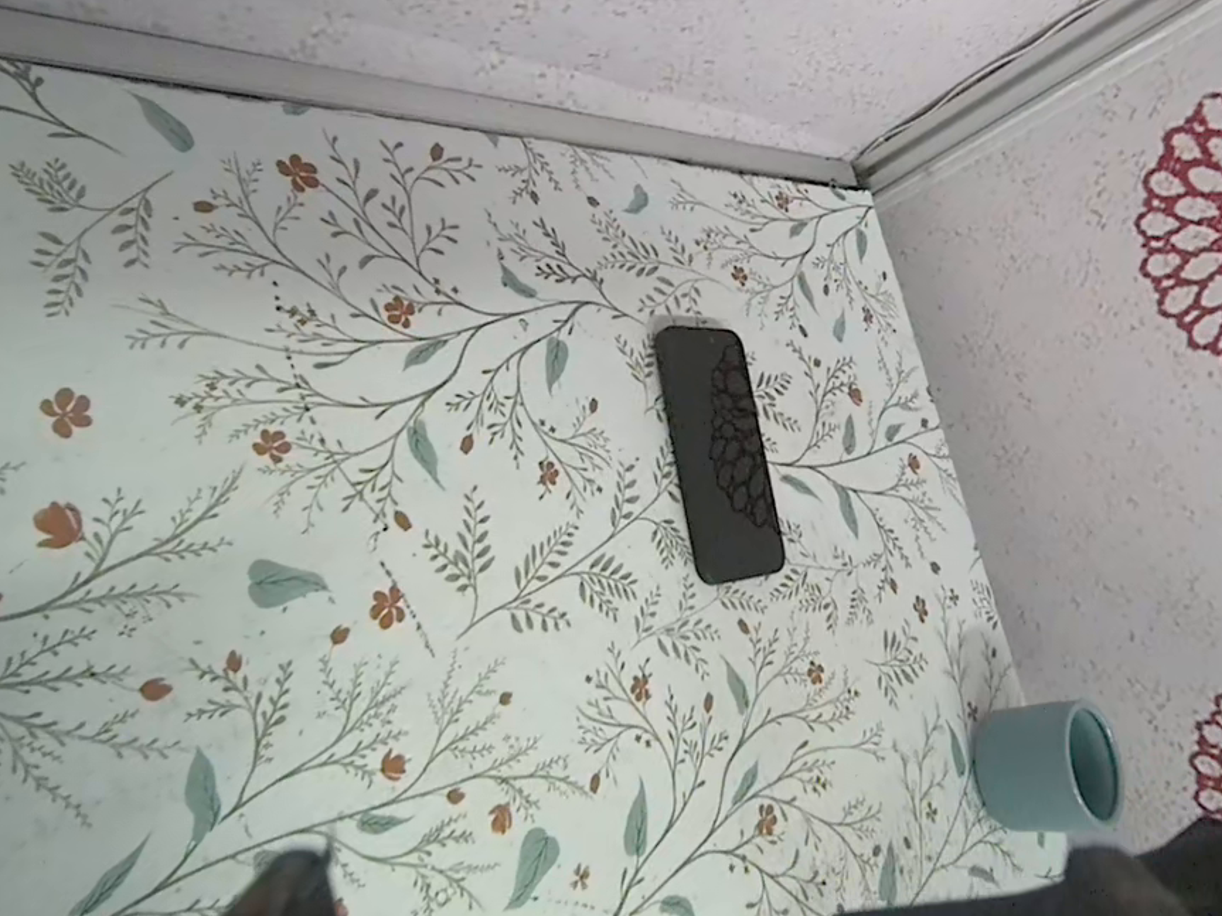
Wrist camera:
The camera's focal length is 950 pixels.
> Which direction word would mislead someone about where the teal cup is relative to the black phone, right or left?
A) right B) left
B
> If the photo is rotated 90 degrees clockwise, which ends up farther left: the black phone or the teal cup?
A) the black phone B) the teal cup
B
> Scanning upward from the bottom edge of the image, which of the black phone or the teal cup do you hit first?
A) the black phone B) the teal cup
B
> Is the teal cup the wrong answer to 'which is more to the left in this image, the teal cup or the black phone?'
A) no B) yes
B
